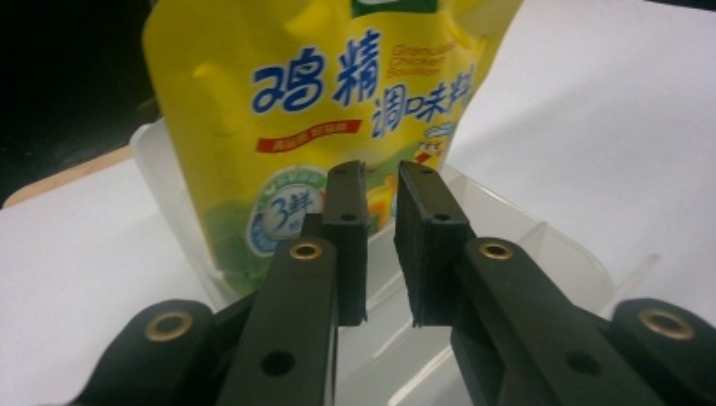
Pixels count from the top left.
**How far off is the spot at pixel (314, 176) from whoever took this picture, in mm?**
Its depth is about 152 mm.

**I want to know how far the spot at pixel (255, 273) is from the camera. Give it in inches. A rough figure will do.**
Somewhere near 6 in.

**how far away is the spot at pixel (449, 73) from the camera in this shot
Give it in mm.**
The spot at pixel (449, 73) sits about 158 mm away.

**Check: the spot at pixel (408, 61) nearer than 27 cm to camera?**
Yes.

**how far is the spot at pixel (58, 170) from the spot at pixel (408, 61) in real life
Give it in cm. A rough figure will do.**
About 184 cm apart.

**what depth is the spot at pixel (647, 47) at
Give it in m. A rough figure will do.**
Maybe 0.44 m.

